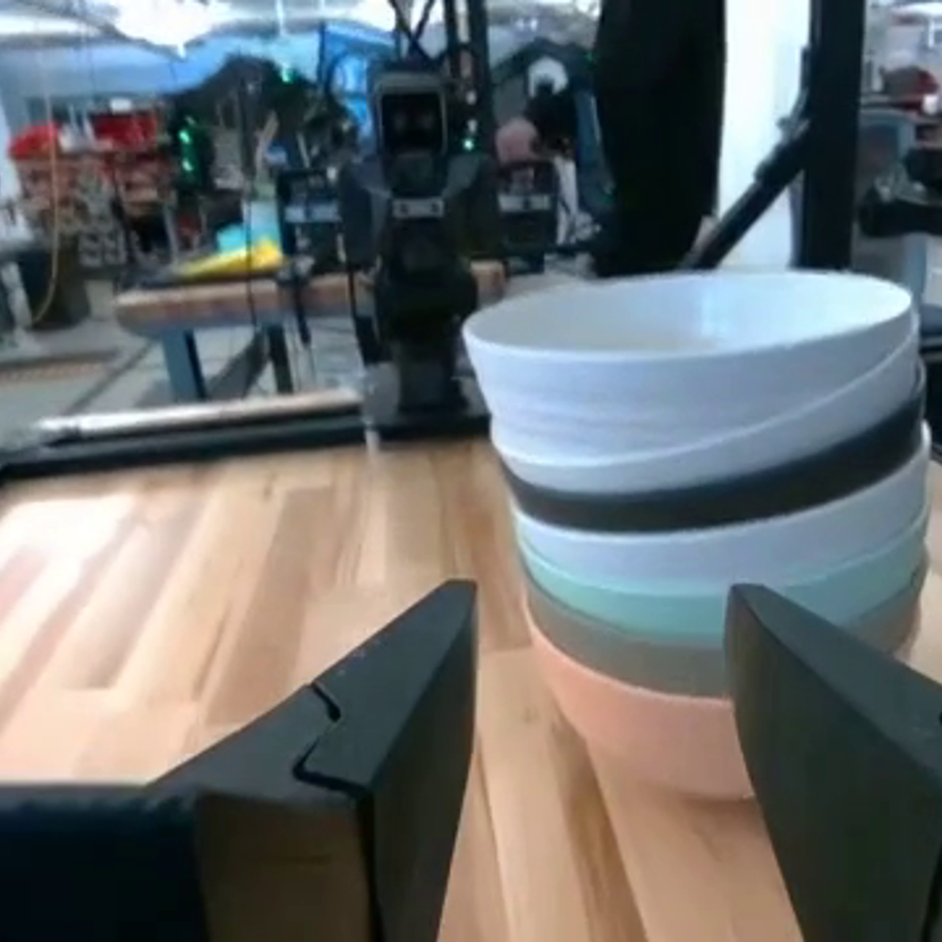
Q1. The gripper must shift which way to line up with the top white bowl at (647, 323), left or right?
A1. Right

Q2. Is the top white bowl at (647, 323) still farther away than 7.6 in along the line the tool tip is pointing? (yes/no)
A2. Yes

